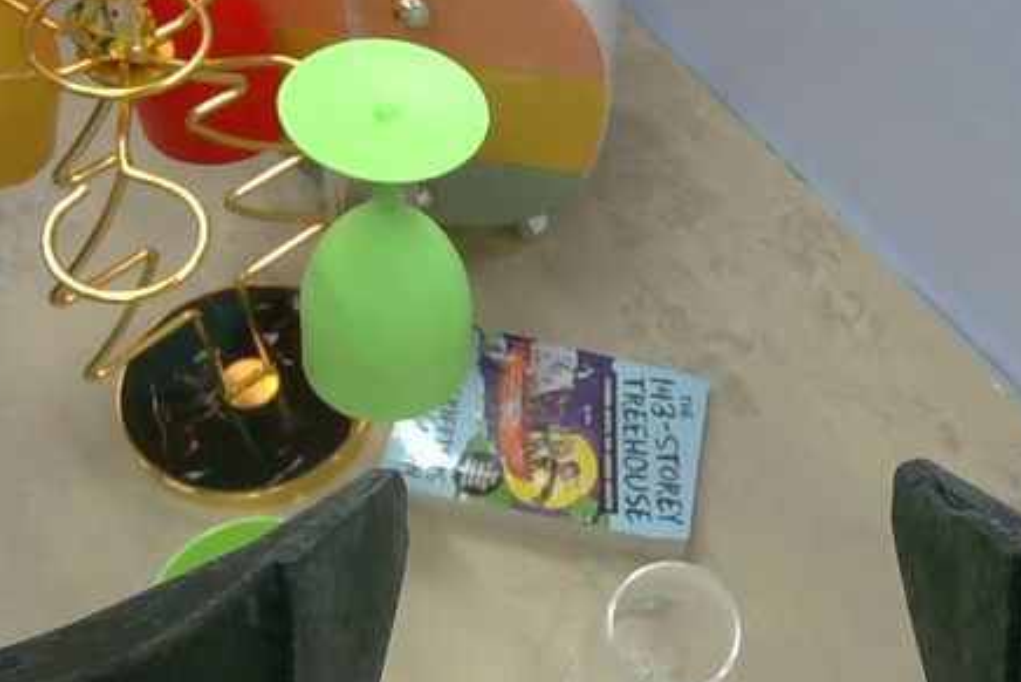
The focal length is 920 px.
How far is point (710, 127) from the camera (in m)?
0.800
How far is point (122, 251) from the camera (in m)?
0.634
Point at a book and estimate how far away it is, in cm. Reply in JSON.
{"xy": [579, 441], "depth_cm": 60.4}
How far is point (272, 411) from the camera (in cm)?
57.7
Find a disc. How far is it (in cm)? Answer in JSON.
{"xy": [382, 108], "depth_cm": 34.3}
